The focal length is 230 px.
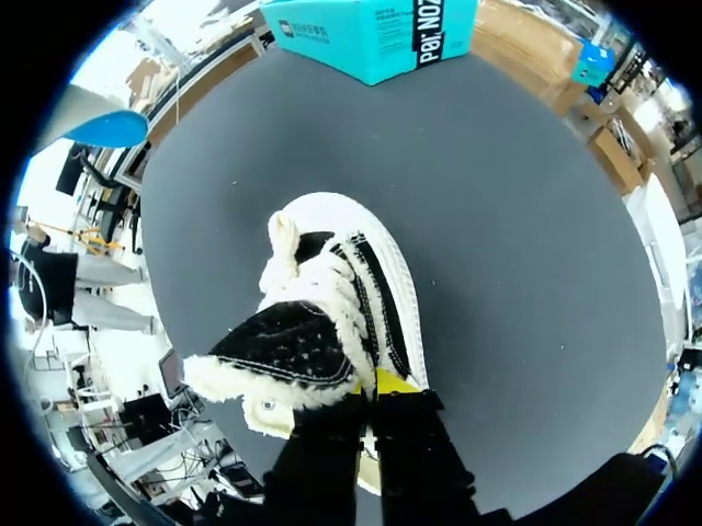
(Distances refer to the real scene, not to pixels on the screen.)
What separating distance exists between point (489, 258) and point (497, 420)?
6.72 inches

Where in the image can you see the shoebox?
(378, 33)

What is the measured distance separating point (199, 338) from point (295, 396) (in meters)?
0.257

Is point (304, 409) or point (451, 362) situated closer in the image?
point (304, 409)

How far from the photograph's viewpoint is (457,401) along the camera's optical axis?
18.9 centimetres

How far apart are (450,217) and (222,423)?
0.374 m

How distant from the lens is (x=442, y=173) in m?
0.213

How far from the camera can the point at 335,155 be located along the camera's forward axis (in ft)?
0.759

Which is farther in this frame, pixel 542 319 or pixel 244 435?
pixel 244 435

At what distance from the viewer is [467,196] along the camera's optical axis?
0.207m

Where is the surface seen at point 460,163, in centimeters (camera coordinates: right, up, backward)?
(10.2, 12.4, -21.2)

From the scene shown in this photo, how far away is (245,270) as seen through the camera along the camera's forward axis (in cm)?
23.2

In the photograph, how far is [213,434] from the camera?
73.4 centimetres

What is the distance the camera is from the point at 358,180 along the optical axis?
0.224m

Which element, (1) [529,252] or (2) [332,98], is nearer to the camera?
(1) [529,252]

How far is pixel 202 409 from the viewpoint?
2.562 ft

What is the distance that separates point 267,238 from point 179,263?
0.536ft

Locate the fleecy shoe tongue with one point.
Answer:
(290, 354)

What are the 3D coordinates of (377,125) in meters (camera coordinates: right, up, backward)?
(0.015, 0.182, -0.229)
